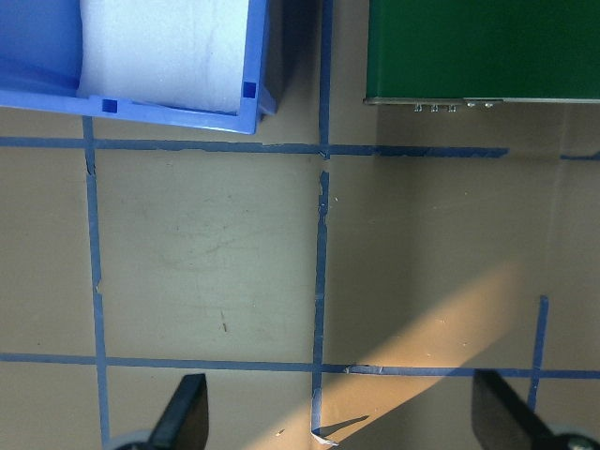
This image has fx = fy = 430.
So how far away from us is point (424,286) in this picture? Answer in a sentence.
From the lens, point (424,286) is about 46.5 cm away.
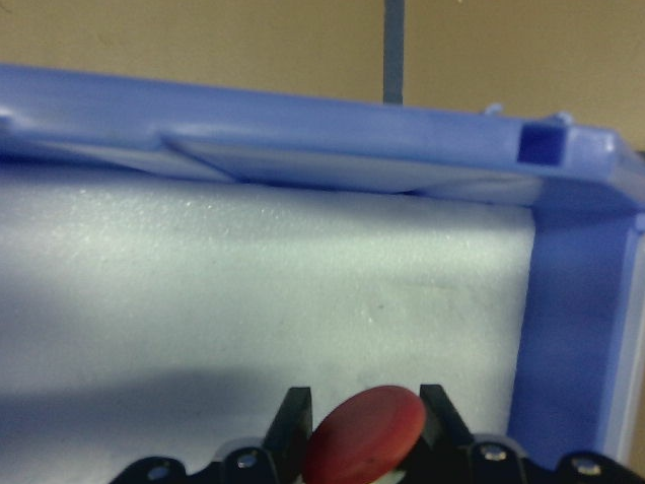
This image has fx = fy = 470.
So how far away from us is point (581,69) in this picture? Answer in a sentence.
From the lens, point (581,69) is about 26.9 cm away.
